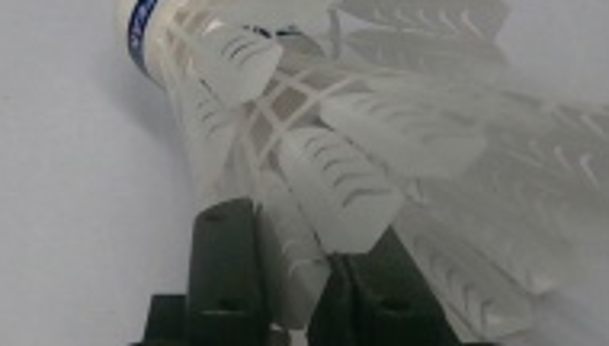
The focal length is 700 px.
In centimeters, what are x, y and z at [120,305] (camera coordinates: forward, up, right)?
(14.1, -2.8, -3.9)

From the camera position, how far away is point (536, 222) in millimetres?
121

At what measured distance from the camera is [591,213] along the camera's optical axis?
124 millimetres

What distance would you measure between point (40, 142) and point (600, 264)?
0.12 metres

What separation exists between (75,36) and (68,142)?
31mm

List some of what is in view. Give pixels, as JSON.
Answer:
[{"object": "shuttlecock", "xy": [354, 100]}]

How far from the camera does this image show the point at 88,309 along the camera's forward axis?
0.14 meters

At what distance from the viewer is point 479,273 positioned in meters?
0.12

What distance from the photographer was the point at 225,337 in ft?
0.25

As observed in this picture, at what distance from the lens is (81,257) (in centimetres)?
14.7

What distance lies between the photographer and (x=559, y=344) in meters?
0.12

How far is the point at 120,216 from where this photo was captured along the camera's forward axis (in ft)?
0.50

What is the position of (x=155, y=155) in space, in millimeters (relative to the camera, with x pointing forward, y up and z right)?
(158, 4, -34)
